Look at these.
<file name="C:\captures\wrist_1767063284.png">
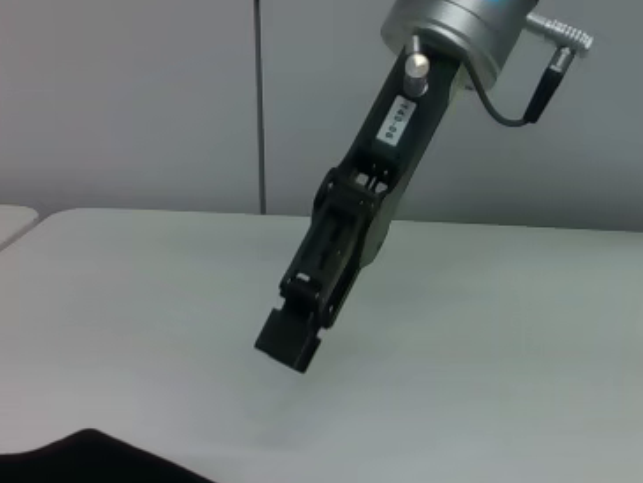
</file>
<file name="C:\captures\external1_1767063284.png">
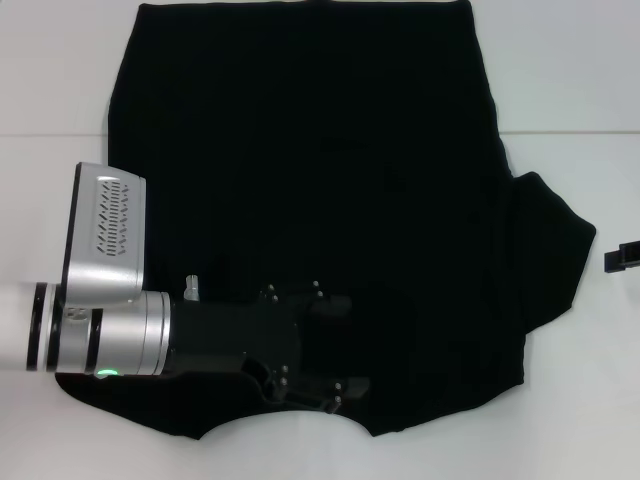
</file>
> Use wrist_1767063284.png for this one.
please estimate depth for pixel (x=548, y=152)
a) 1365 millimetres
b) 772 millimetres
b)
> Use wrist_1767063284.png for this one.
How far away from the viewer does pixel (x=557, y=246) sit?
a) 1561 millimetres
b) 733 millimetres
b)
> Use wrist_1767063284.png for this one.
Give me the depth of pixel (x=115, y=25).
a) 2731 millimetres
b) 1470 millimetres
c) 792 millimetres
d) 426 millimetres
c)
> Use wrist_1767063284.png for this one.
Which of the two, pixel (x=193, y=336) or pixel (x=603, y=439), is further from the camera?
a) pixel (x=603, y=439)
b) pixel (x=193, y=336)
b)
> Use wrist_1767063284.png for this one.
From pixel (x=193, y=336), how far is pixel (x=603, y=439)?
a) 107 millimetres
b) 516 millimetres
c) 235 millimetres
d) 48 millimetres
c)
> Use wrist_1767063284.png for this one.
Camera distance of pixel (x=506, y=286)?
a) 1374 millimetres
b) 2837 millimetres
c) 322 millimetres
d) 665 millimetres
d)
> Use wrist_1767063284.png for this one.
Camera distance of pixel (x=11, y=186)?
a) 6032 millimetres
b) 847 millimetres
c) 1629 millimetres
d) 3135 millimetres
b)
